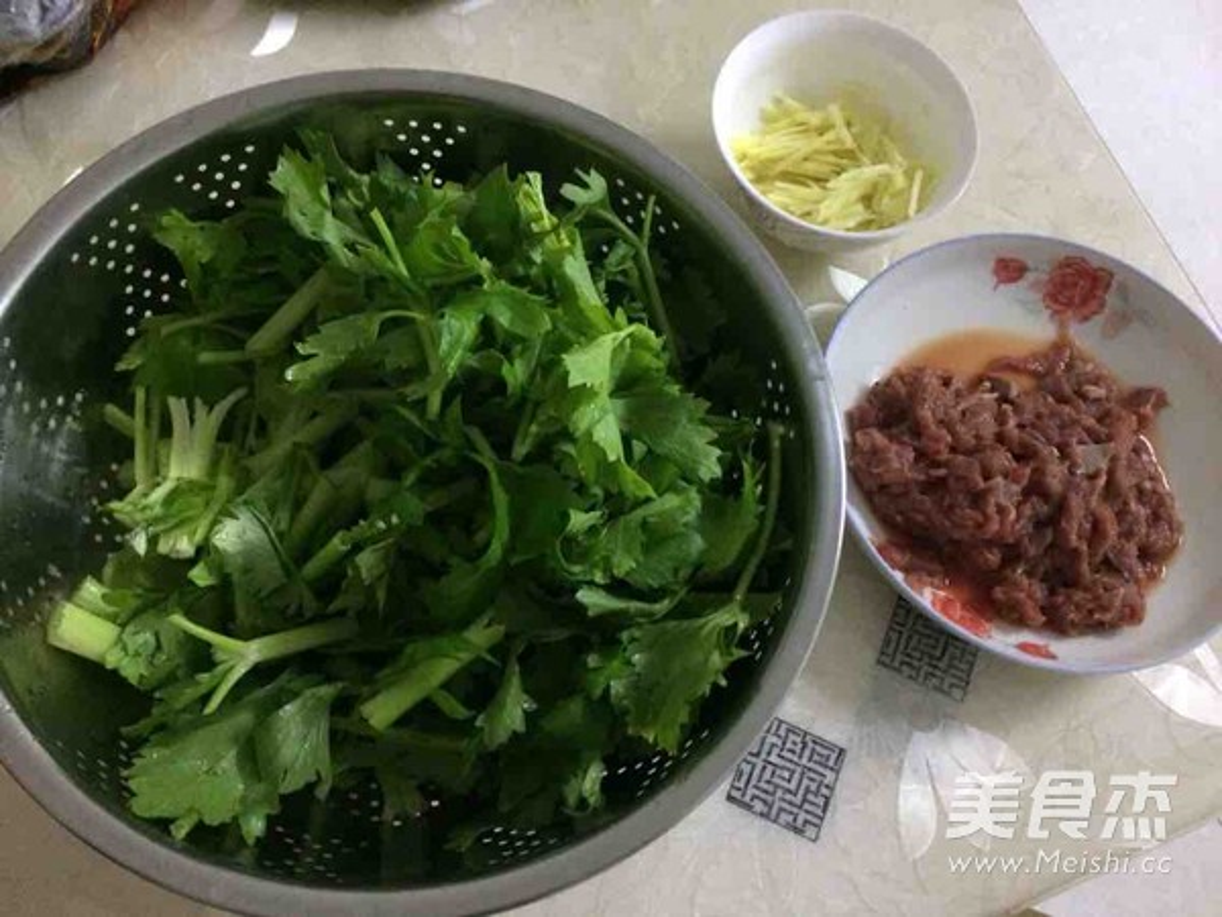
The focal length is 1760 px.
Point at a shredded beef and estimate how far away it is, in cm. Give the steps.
Position in the image: (1025, 483)
Opposite edges: (858, 406), (1172, 553)
Size in the image = √((1172 − 858)² + (553 − 406)²) = 347 px
Actual size ≈ 13.2 cm
Depth = focal length × actual size ÷ size in the image = 1760 × 13.2 ÷ 347 = 67.0 cm
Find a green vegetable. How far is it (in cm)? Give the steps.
Position in the image: (420, 502)
Opposite edges: (127, 777), (701, 282)
Size in the image = √((701 − 127)² + (777 − 282)²) = 758 px
Actual size ≈ 25.5 cm
Depth = focal length × actual size ÷ size in the image = 1760 × 25.5 ÷ 758 = 59.2 cm
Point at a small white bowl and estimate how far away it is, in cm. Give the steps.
Position in the image: (858, 78)
Opposite edges: (721, 70), (976, 143)
Size in the image = √((976 − 721)² + (143 − 70)²) = 265 px
Actual size ≈ 11.0 cm
Depth = focal length × actual size ÷ size in the image = 1760 × 11.0 ÷ 265 = 73.1 cm
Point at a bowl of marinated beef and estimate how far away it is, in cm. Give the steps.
Position in the image: (1037, 451)
Opposite edges: (923, 251), (1159, 659)
Size in the image = √((1159 − 923)² + (659 − 251)²) = 471 px
Actual size ≈ 18.4 cm
Depth = focal length × actual size ÷ size in the image = 1760 × 18.4 ÷ 471 = 68.8 cm
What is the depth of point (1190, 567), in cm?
68.5
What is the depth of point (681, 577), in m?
0.589
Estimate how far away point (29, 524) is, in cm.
61.4
